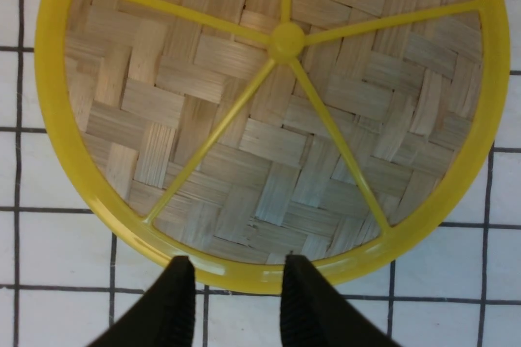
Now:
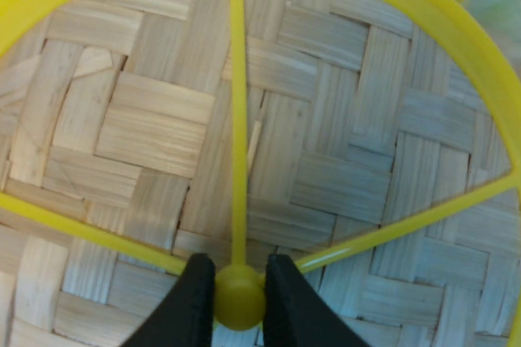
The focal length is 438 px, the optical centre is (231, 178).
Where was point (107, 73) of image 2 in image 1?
out of view
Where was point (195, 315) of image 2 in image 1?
on the gripper
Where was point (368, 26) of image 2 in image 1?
out of view
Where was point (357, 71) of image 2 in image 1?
out of view
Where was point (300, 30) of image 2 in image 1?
out of view
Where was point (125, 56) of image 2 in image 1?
out of view
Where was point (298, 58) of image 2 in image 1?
out of view
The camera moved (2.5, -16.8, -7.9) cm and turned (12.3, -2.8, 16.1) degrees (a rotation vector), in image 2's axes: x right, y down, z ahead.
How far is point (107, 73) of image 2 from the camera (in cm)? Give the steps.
Same point in image 1: out of view, so can't triangulate
Depth by eye ≈ 14.1 cm
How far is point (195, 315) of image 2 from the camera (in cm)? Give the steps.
Same point in image 1: it moves with the camera, so can't triangulate
Depth by eye ≈ 8.4 cm
